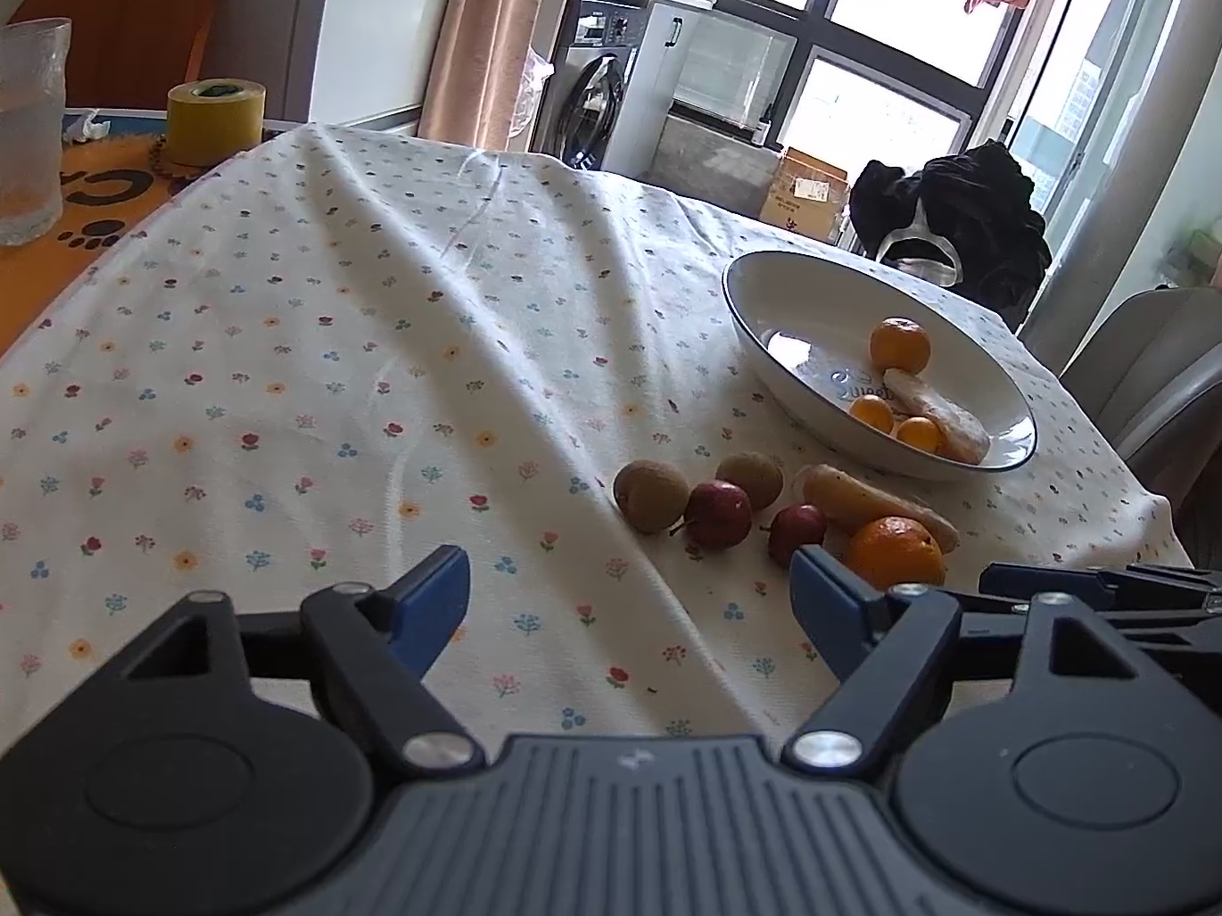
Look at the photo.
the kiwi near column 648, row 490 camera depth: 9.4 inches.
the kiwi near column 648, row 490 breadth: 1.1 inches.
nearest pick (the dark red round fruit near column 796, row 526, the white bowl near column 806, row 313): The dark red round fruit.
